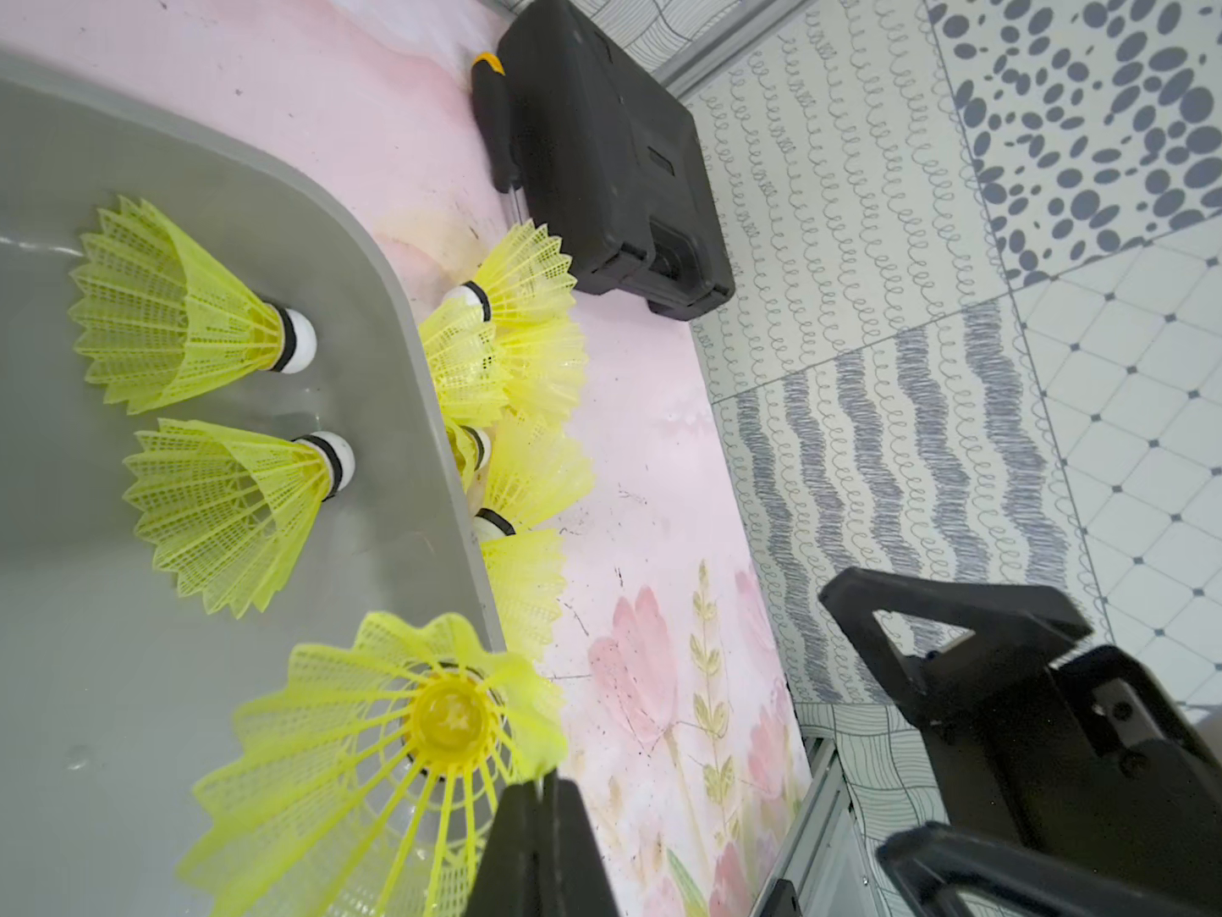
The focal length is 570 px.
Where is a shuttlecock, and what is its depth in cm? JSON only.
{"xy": [219, 329], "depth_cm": 19.1}
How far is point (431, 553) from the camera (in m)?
0.243
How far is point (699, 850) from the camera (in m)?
0.420
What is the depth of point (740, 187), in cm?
63.4
